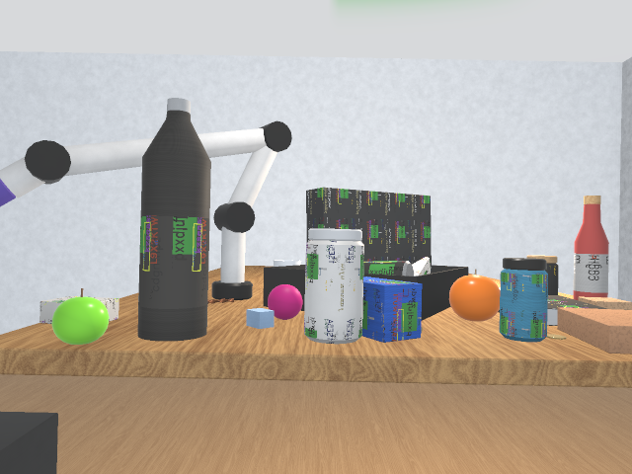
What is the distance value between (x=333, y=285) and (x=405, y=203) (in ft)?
1.66

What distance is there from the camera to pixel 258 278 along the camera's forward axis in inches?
58.40

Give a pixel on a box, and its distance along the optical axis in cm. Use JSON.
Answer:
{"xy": [391, 309], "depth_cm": 59.8}

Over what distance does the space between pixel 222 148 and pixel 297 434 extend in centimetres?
164.9

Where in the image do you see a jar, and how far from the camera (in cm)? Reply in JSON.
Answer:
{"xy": [334, 285], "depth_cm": 57.3}

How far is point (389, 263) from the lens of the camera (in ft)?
2.73

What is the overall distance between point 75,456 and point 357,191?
1753 mm

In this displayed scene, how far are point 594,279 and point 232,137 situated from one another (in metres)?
0.78

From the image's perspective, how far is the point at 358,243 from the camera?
23.28 inches

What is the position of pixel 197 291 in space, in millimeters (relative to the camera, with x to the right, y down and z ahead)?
(-152, 70, 591)

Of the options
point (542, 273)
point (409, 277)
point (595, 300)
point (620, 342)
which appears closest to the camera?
point (620, 342)

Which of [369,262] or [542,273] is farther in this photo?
[369,262]

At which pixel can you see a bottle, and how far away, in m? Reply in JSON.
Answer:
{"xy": [591, 253], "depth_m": 0.900}

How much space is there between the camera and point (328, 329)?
22.58 inches

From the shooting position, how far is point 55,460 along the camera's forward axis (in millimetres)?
1667

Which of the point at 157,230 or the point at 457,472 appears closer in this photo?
the point at 157,230

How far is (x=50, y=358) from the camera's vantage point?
518 mm

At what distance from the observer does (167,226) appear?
57.2cm

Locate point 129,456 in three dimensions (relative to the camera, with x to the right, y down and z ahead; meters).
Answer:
(-0.772, 0.912, 1.913)

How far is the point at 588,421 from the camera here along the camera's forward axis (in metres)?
2.42
